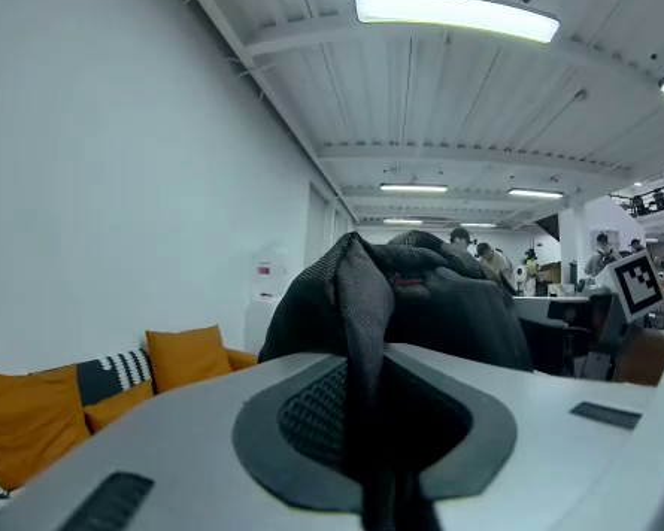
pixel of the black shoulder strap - (360, 342)
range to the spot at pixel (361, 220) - 3.88 m.
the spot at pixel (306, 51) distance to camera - 1.29 m.
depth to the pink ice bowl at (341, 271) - No pink ice bowl in view.
